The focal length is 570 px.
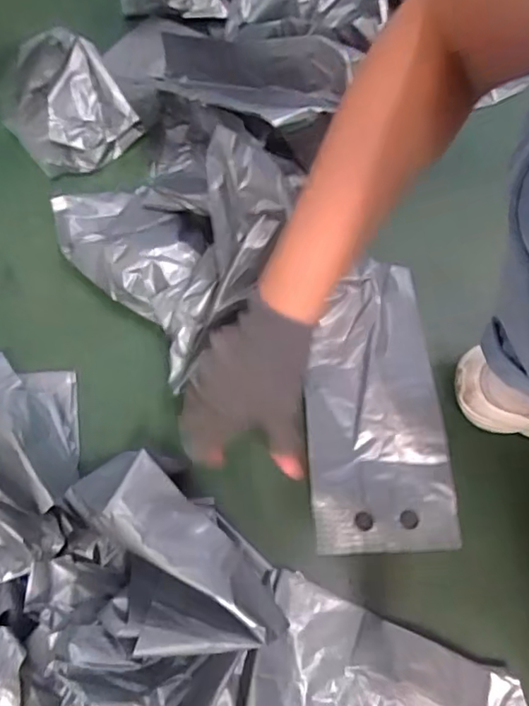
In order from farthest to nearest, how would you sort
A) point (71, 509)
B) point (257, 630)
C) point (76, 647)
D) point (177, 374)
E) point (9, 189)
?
1. point (9, 189)
2. point (177, 374)
3. point (71, 509)
4. point (257, 630)
5. point (76, 647)

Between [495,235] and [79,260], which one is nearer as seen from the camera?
[79,260]

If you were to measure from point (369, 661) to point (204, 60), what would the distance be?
25.82 inches

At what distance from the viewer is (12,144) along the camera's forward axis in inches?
27.53

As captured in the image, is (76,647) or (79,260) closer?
(76,647)

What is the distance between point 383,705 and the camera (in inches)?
18.58

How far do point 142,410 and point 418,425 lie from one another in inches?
11.06

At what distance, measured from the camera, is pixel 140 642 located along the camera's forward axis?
404 millimetres

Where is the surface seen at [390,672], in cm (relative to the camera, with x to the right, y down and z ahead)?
(11.0, 27.8, 48.2)

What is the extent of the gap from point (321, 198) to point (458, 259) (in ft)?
1.133

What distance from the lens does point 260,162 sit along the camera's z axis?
20.12 inches

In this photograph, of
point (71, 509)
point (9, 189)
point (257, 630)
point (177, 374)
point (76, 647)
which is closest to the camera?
point (76, 647)

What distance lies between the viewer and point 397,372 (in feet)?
1.943

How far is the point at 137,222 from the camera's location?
0.642 meters

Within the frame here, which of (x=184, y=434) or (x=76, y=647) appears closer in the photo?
(x=76, y=647)

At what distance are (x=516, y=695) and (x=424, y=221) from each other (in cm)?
47.6

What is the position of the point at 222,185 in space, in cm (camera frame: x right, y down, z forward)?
(-3.6, -14.4, 49.8)

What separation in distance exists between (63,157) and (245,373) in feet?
1.334

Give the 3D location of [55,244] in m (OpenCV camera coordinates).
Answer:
(-0.229, -0.118, 0.623)

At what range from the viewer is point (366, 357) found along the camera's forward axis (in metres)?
0.600

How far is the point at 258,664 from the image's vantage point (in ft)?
1.563

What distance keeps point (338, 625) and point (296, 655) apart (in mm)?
46

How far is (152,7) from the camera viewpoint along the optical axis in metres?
0.755
